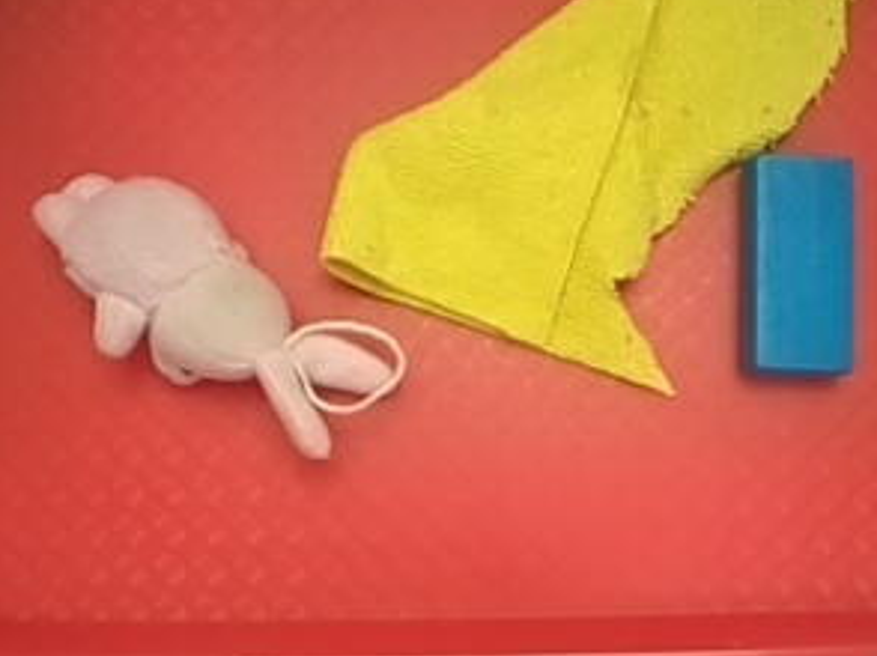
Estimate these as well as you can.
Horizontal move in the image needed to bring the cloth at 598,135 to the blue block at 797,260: right.
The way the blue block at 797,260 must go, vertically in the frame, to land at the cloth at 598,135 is up.
